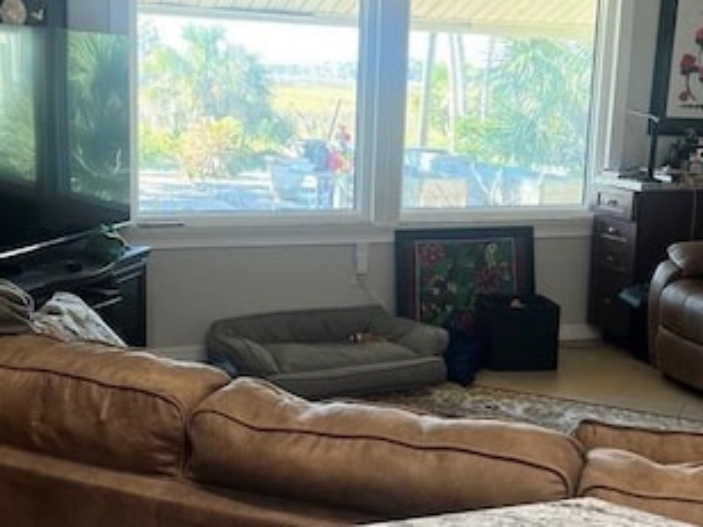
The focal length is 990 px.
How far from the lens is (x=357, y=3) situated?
16.2ft

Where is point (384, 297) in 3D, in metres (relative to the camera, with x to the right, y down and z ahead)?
(0.17, 0.18, 5.16)

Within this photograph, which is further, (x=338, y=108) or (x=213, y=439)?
(x=338, y=108)

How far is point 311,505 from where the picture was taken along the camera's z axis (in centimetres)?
146

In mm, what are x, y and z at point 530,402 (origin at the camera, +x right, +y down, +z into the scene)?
(794, 618, 4399)

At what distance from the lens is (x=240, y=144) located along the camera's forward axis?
16.0ft

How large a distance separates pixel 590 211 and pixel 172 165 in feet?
7.53

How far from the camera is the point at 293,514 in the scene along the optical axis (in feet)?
4.80

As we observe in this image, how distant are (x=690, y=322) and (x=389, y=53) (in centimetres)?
194

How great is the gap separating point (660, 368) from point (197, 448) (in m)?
3.67

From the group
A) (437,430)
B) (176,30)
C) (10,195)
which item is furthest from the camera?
(176,30)

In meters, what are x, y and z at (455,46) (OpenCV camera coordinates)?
(0.54, -1.13, 5.18)

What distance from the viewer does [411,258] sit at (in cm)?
509

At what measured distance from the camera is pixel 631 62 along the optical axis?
539 centimetres

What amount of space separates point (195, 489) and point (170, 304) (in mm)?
3307

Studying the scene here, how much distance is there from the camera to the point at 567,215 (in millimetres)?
5435

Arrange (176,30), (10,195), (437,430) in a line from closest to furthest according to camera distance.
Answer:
(437,430)
(10,195)
(176,30)

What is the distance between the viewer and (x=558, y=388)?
4.62 metres

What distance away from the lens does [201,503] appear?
59.8 inches

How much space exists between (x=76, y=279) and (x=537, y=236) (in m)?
2.65

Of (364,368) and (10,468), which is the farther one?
(364,368)

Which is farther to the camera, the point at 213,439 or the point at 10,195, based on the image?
the point at 10,195

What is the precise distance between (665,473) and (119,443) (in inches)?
32.7
